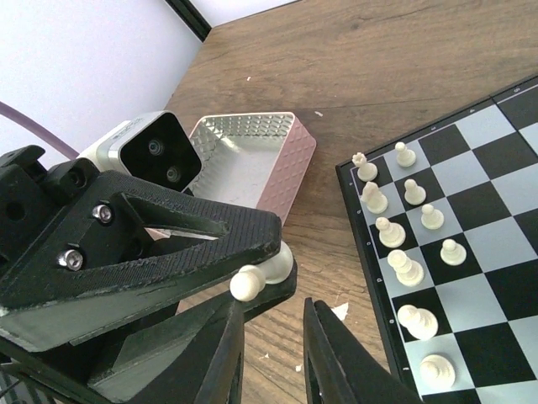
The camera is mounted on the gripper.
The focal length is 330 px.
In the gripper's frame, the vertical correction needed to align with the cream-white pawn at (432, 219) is 0.04 metres down.
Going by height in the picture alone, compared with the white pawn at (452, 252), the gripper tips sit lower.
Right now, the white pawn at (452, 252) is 0.18 metres from the gripper tips.
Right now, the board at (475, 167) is 0.23 metres from the gripper tips.
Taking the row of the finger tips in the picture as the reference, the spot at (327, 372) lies below it.
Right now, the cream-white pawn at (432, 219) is 0.19 metres from the gripper tips.
